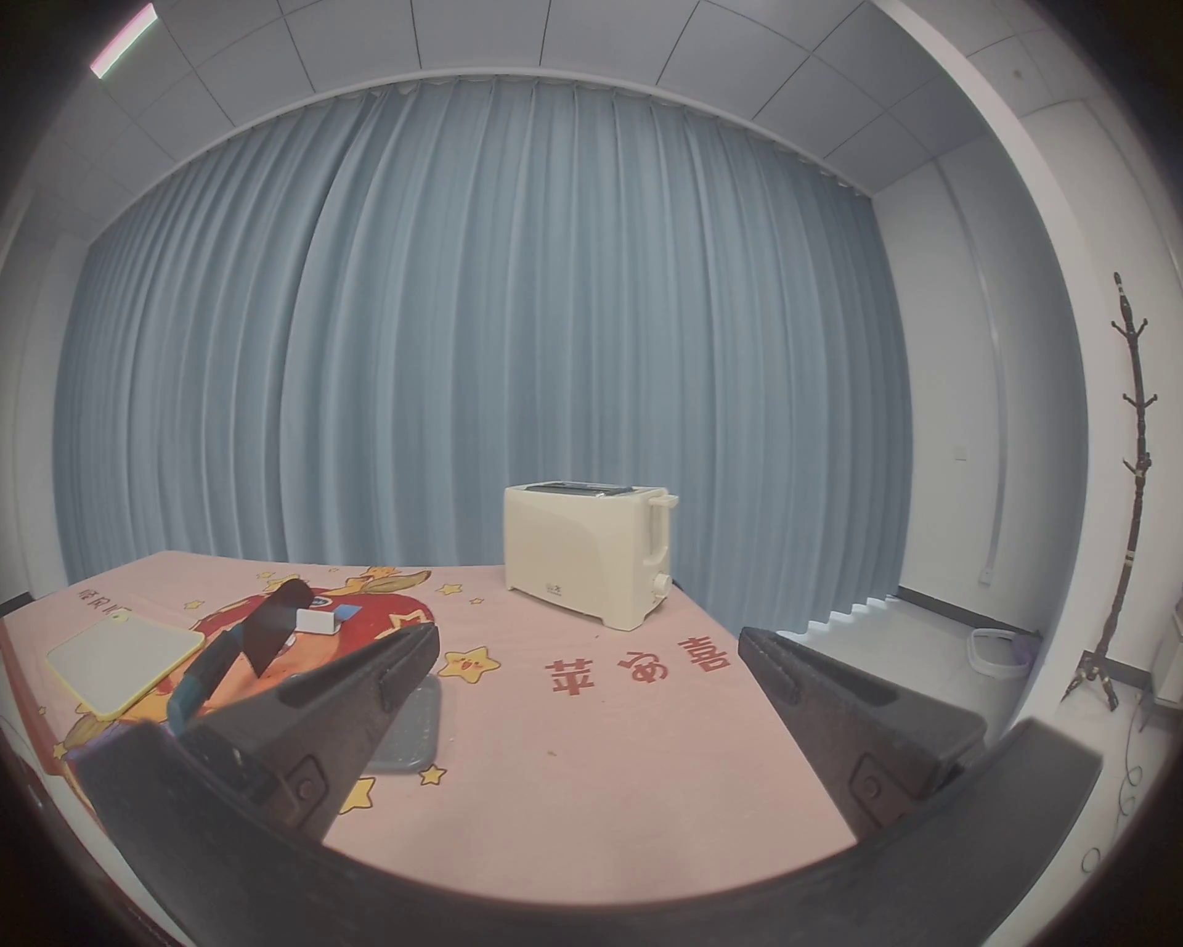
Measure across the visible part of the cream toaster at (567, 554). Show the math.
Real span ≈ 23.1 cm
Edges: (504, 550), (669, 561)
Span in pixels = √((669 - 504)² + (561 - 550)²) = 165 px
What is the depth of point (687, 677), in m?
0.264
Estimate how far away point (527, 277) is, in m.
0.976
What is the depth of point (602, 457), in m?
1.106
